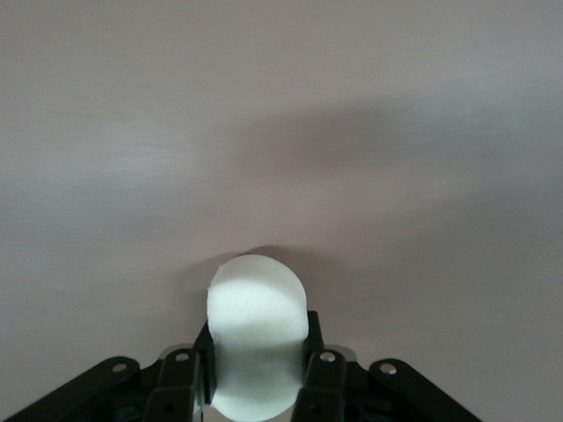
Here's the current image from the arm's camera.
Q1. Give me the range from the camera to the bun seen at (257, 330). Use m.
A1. 0.131m.

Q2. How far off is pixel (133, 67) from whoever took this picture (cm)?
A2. 15.0cm.

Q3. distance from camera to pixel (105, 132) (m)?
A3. 0.155m.

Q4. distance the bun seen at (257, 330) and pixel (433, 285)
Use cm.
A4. 9.4cm.

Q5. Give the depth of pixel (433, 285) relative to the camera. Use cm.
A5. 17.0cm.

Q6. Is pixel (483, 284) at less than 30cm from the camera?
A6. Yes.

